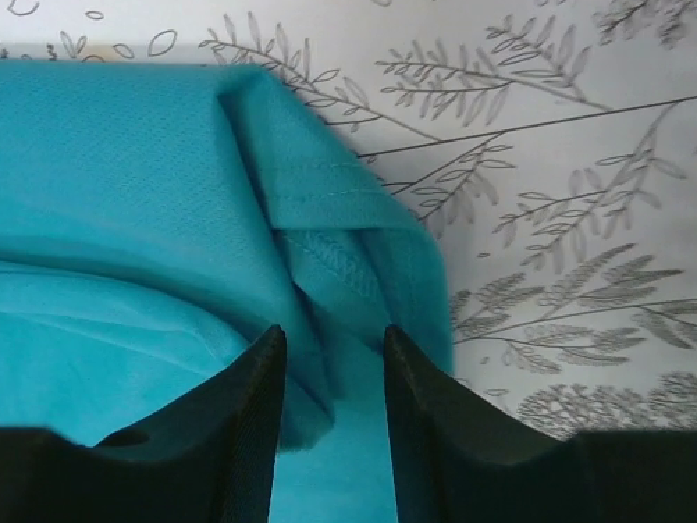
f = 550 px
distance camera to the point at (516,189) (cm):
14.3
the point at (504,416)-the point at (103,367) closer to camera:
point at (504,416)
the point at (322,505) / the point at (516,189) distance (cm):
14.0
